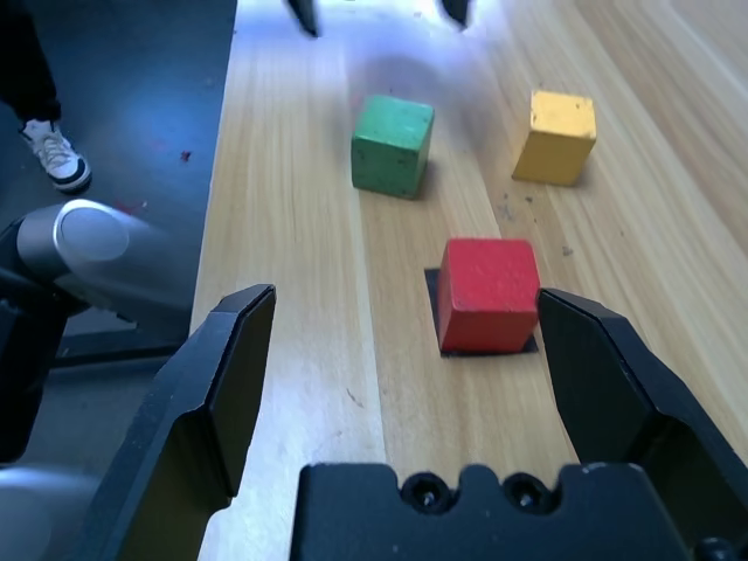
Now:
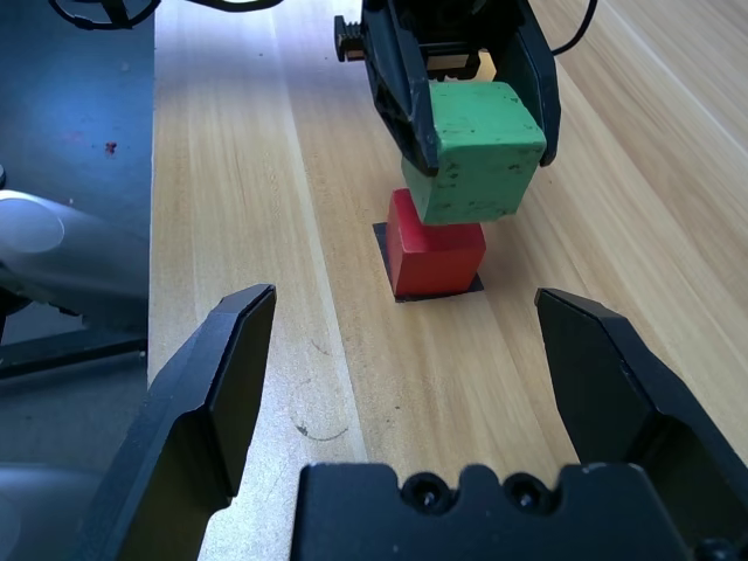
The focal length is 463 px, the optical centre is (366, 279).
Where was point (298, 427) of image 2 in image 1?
hidden
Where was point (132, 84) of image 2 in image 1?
[212, 98]
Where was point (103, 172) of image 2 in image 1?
[176, 179]
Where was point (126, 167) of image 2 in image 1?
[198, 176]
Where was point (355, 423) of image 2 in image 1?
hidden
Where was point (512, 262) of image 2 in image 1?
hidden
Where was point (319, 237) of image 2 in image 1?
[367, 278]
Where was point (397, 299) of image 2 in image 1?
[443, 354]
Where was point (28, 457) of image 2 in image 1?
[80, 444]
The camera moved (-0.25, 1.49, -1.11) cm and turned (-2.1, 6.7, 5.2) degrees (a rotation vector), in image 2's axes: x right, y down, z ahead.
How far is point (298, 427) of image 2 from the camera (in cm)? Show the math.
Match in image 1: hidden, so can't triangulate
Depth ≈ 19.7 cm
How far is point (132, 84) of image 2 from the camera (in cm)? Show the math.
Match in image 1: (212, 98)
Lens distortion: small
Corrected for the turn = (212, 98) rotated by (2.1, -6.7, -5.2) degrees = (128, 87)
Parallax in x = 128 - 132 = -4 px, too small to triangulate
Depth ≈ 139.7 cm
